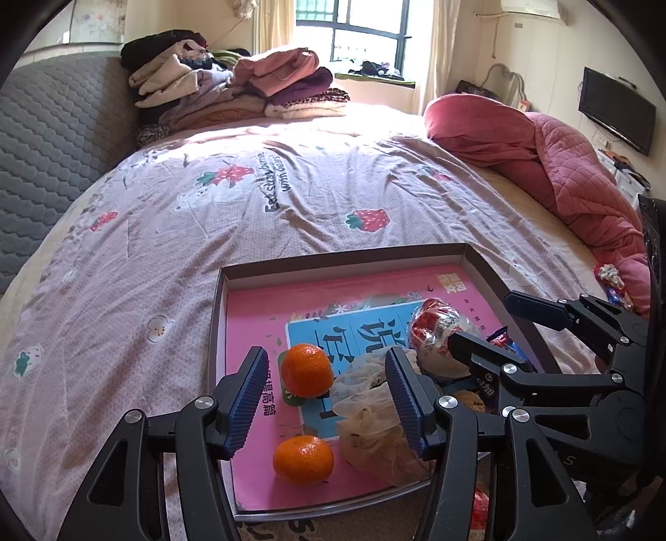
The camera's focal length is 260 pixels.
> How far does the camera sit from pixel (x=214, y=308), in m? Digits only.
0.210
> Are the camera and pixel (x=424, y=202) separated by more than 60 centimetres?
No.
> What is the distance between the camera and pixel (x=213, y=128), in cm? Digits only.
78.2
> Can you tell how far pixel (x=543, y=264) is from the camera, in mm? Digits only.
330
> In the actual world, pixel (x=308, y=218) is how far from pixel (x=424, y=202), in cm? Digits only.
21.7
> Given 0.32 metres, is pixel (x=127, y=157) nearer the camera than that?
No.
